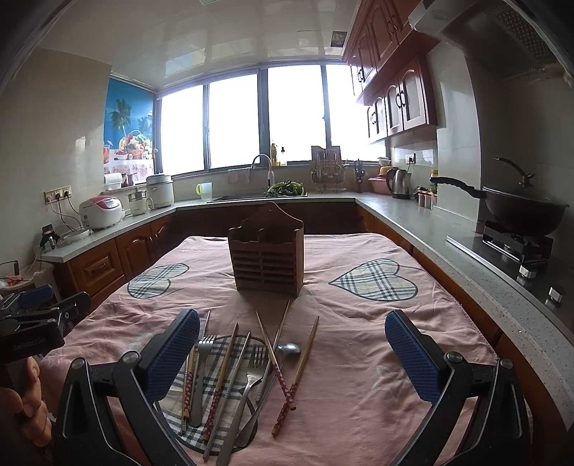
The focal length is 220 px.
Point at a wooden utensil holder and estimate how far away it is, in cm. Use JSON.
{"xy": [266, 250], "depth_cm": 43.4}
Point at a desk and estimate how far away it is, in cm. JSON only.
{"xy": [358, 376], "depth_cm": 24.1}
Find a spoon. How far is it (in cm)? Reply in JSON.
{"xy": [288, 348], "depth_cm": 30.0}
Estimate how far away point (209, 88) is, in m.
1.95
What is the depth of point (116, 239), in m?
1.00
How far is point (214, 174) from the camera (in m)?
2.08
